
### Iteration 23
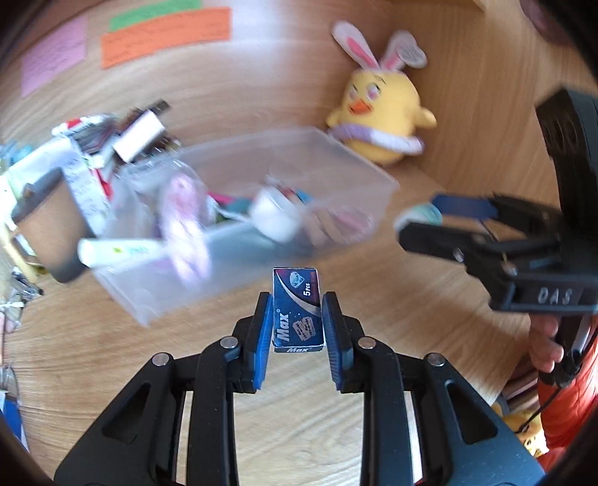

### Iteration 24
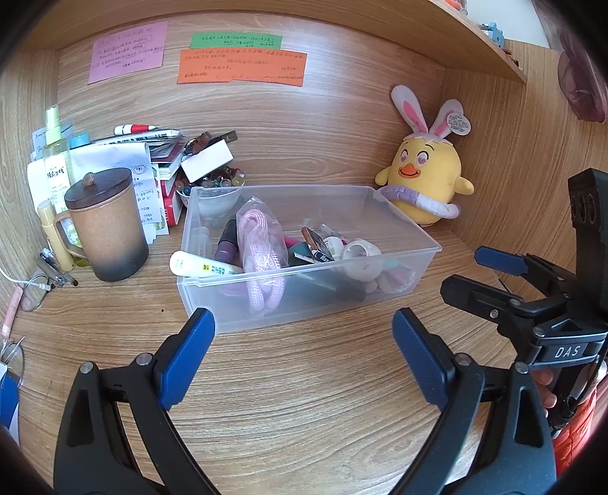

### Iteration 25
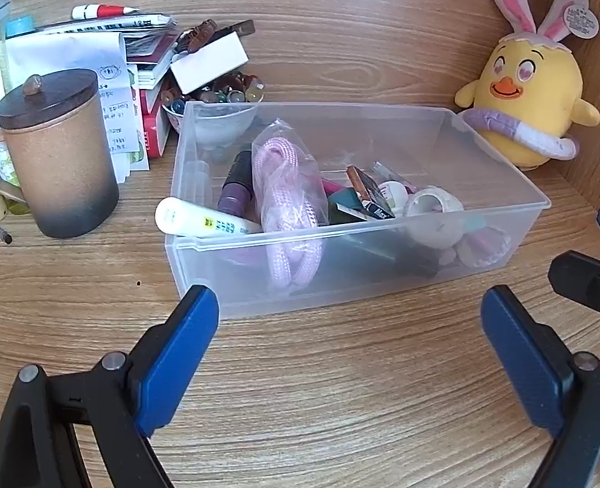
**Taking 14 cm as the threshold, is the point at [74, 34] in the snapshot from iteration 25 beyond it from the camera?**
Yes.

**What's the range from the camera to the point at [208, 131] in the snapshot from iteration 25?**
Approximately 28.2 cm.

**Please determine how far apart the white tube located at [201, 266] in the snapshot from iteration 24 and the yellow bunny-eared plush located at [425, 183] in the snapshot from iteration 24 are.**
Roughly 36.7 cm.

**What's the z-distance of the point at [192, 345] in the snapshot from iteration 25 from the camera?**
The depth is 9.1 cm.

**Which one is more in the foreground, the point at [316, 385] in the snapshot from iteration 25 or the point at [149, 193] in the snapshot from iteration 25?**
Should be the point at [316, 385] in the snapshot from iteration 25.

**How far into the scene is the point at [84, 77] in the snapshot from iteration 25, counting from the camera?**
Its depth is about 20.0 cm.

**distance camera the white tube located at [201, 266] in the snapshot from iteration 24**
It's about 14.8 cm away.

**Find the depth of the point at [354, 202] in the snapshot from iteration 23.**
18.6 cm.

